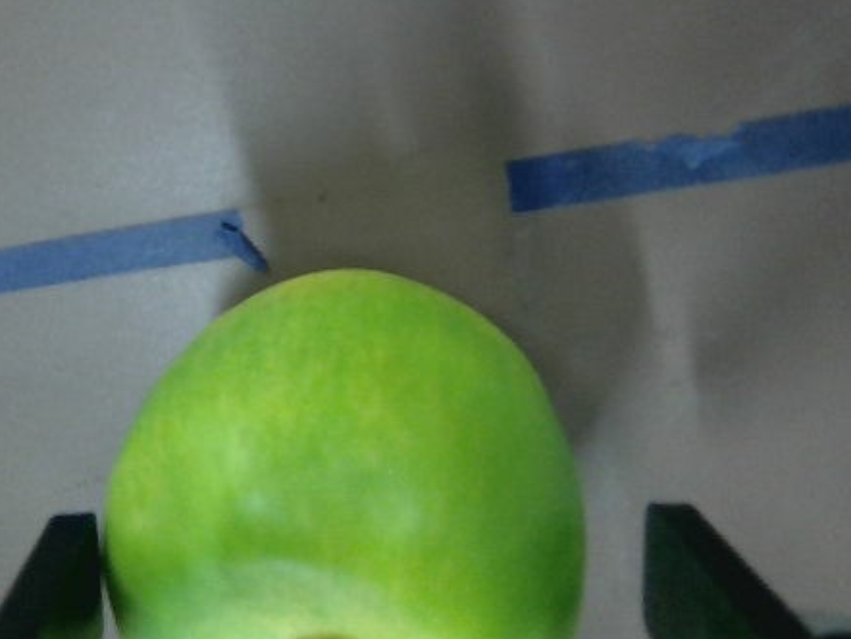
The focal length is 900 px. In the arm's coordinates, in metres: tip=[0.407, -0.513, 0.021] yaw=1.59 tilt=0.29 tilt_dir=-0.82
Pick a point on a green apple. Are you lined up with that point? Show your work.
Green apple: at (345, 470)
Where the gripper would land: (384, 447)
Error right in the image: about 0.003 m
Error up in the image: about 0.035 m (as if seen from straight overhead; perspective puts the point's pixel below the landing spot)
Image right, in the arm's axes = (cos(yaw), sin(yaw)) = (cos(1.59), sin(1.59)) = (-0.019, 1.000)
Image up, in the arm's axes = (-sin(yaw), cos(yaw)) = (-1.000, -0.019)
Move = error right * image right + error up * image up = 0.003 * (-0.019, 1.000) + 0.035 * (-1.000, -0.019) = (-0.035, 0.002) m
New position = tip + move = (0.407, -0.513) + (-0.035, 0.002) = (0.372, -0.511) m
Length of the move = sqrt((-0.035)^2 + 0.002^2) = 0.035 m
Lined up (within 0.02 m)? 0.035 >= 0.02, so no
